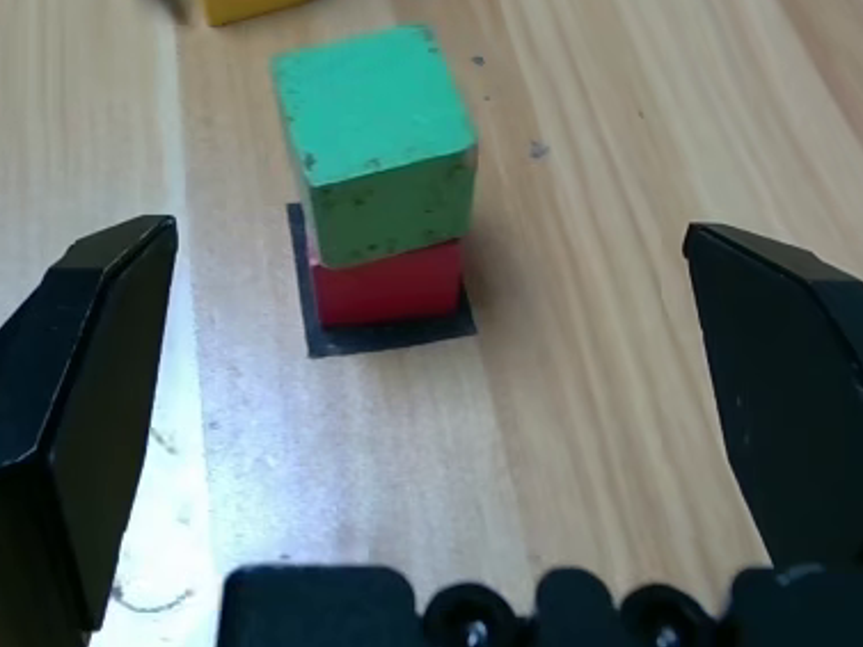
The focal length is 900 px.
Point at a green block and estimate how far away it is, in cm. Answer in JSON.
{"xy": [381, 133], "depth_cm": 21.0}
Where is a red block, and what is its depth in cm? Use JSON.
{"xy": [406, 286], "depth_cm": 25.1}
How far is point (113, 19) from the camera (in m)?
0.338
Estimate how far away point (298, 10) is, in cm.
33.7
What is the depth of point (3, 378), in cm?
8.7
